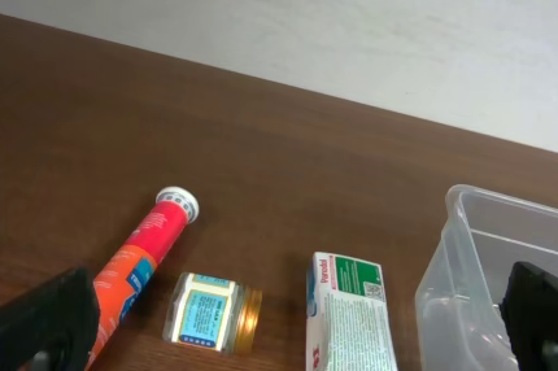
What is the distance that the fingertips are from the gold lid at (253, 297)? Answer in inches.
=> About 6.8 inches.
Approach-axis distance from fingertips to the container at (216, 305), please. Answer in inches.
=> About 4.0 inches.
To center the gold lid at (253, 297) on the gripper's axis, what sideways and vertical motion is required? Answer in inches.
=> Left by 1.2 inches / down by 4.9 inches.
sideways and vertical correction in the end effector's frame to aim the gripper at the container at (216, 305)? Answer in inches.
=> Left by 2.0 inches / down by 4.7 inches.
